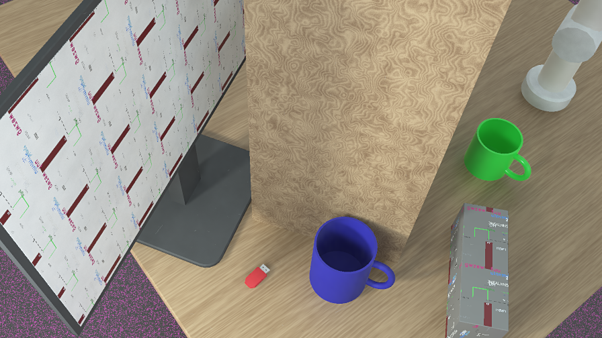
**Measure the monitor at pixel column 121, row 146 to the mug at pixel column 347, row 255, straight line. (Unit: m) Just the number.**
0.414

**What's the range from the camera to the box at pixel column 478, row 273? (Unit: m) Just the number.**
0.850

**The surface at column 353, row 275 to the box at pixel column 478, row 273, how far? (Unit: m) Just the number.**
0.182

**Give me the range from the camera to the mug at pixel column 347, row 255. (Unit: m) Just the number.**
0.936

